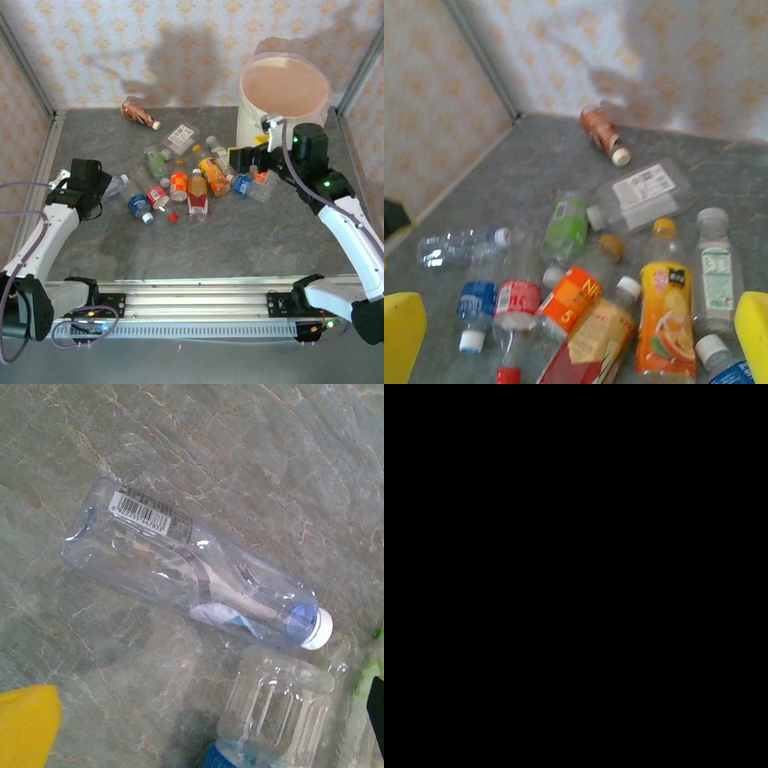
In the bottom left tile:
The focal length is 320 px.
Input: Could you estimate how far pixel (9, 639) is from the camera?
[a] 18.4 centimeters
[b] 33.1 centimeters
Output: [a]
Input: Is the camera more than 11 centimeters away from pixel (305, 699)?
[a] Yes
[b] No
Output: [a]
Input: Distance of pixel (64, 516) from the lens?
[a] 5.2 centimeters
[b] 19.6 centimeters
[c] 2.7 centimeters
[d] 10.1 centimeters
Output: [b]
Input: Would you say pixel (23, 495) lies more than 10 centimeters from where the camera is?
[a] Yes
[b] No
Output: [a]
Input: Pixel (321, 693) and pixel (52, 733): which is further from the camera?
[a] pixel (52, 733)
[b] pixel (321, 693)
Output: [b]
Input: Quick one: depth of pixel (175, 640)?
[a] 11.1 centimeters
[b] 22.0 centimeters
Output: [b]
